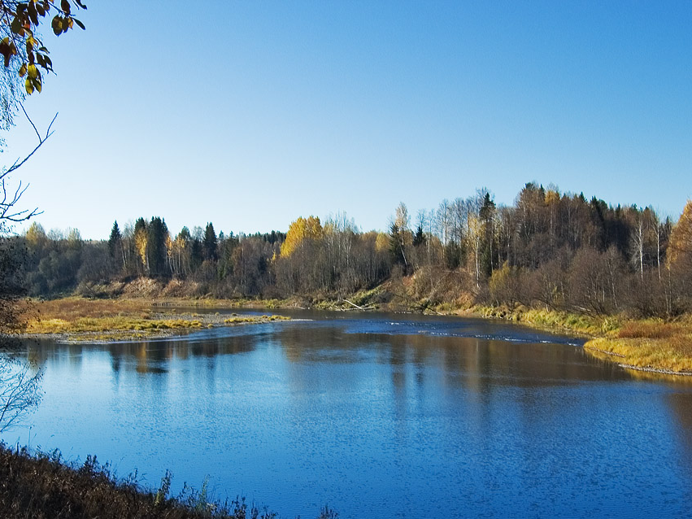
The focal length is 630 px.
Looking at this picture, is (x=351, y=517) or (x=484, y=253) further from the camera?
(x=484, y=253)

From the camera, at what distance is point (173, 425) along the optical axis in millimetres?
17830

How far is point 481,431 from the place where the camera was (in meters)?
17.7

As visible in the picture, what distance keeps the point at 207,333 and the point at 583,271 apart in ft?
97.8

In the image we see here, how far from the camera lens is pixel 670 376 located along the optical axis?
26.9 metres

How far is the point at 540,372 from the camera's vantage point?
90.8 ft

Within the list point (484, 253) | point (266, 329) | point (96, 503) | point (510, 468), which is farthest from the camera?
point (484, 253)

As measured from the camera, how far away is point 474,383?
25147mm

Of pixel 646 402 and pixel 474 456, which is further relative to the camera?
pixel 646 402

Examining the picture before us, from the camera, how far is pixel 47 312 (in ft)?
175

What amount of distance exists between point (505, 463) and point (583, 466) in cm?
172

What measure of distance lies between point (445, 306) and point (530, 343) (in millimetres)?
34729

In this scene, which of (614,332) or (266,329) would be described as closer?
(614,332)

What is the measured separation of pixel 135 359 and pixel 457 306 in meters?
47.3

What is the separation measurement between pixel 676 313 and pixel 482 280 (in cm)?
3228

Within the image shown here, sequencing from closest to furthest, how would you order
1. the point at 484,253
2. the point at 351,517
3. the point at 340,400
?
1. the point at 351,517
2. the point at 340,400
3. the point at 484,253

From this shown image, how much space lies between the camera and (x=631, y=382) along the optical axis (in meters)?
25.5

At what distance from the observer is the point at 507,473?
14092mm

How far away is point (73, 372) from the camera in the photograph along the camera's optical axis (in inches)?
1047

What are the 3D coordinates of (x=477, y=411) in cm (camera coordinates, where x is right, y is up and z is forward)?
(417, -481, 2030)

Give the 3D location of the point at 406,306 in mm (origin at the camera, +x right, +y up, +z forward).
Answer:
(7362, -5684, 77238)

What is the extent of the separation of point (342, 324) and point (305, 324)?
3.30 metres

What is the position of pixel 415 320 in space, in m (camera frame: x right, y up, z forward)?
(6.66, -5.80, 60.91)
